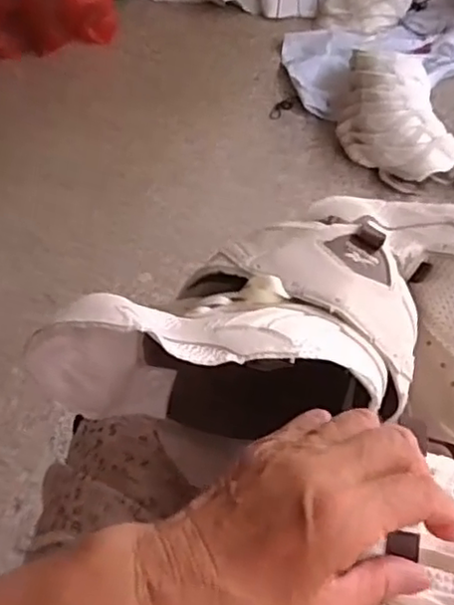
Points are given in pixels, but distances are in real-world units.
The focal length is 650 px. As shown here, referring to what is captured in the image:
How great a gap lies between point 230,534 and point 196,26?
1722mm

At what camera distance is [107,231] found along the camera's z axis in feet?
4.259

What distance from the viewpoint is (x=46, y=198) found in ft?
4.549

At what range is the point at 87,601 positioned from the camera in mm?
240

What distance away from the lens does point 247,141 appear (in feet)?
4.713

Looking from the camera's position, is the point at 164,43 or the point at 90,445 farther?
the point at 164,43

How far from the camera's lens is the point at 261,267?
37.2 centimetres

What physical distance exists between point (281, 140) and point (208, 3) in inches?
23.98

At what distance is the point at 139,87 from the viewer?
62.52 inches

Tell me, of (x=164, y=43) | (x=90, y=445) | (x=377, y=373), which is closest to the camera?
(x=377, y=373)

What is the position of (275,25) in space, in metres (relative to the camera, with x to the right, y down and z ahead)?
(0.127, -0.731, 1.742)

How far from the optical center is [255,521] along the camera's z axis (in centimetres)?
25.3

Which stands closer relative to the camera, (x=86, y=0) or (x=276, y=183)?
(x=276, y=183)

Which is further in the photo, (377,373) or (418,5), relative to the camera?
(418,5)

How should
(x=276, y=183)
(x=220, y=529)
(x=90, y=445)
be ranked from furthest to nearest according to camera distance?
(x=276, y=183), (x=90, y=445), (x=220, y=529)

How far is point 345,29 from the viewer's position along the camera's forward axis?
1633 millimetres

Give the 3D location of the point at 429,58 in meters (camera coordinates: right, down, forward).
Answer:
(0.464, -0.559, 1.515)

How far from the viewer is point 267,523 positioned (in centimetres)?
25.0

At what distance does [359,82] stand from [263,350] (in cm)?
114.0

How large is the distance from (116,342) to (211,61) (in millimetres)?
1430

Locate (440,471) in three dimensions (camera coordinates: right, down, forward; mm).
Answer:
(108, 86, 329)

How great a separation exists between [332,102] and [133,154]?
45.4 centimetres

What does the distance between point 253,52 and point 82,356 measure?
4.770ft
